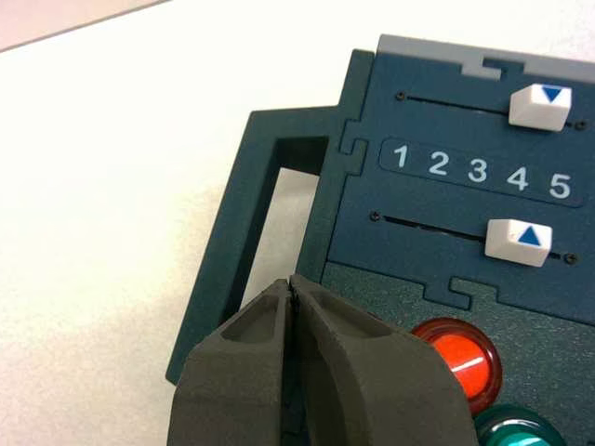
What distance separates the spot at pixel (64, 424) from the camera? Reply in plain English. From the lens, the spot at pixel (64, 424) is about 220mm away.
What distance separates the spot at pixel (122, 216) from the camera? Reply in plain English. From the lens, the spot at pixel (122, 216) is about 256mm away.
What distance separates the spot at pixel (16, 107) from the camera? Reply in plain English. From the lens, the spot at pixel (16, 107) is about 287mm away.
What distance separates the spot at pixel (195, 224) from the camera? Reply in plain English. From the lens, the spot at pixel (195, 224) is about 253mm away.
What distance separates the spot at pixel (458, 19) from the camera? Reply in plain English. From the lens, the spot at pixel (458, 19) is about 290mm away.
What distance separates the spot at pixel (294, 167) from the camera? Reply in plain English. From the lens, the spot at pixel (294, 167) is about 190mm away.
